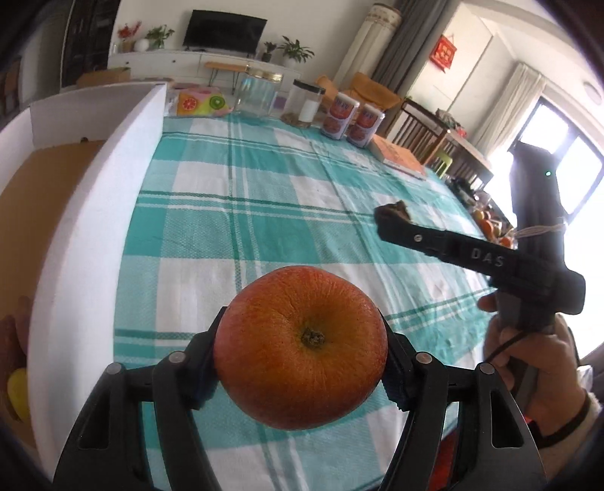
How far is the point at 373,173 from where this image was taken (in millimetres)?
511

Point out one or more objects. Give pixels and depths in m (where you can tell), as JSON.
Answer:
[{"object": "teal checked tablecloth", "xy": [264, 196], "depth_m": 0.312}, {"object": "white box", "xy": [94, 226]}, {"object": "red-orange apple", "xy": [302, 351], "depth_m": 0.080}]

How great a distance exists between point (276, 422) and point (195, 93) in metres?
0.556

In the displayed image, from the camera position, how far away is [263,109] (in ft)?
1.510

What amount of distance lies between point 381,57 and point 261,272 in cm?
300.1

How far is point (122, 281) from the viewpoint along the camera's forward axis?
16.9cm

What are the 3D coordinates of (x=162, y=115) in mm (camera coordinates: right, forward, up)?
(-224, 288, 220)

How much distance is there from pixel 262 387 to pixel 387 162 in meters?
0.635

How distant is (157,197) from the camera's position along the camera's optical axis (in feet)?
0.796

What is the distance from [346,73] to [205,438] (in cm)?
305.8

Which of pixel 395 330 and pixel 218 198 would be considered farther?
pixel 218 198

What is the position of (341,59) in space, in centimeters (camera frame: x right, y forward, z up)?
(52.0, 213.9, 236.7)

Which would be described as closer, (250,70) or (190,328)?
(190,328)

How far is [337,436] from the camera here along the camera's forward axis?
15.4 cm

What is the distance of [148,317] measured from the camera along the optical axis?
16.3 cm

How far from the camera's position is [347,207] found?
36.9 centimetres

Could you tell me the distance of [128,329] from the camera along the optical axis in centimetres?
14.9

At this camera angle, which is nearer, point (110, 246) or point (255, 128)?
point (110, 246)
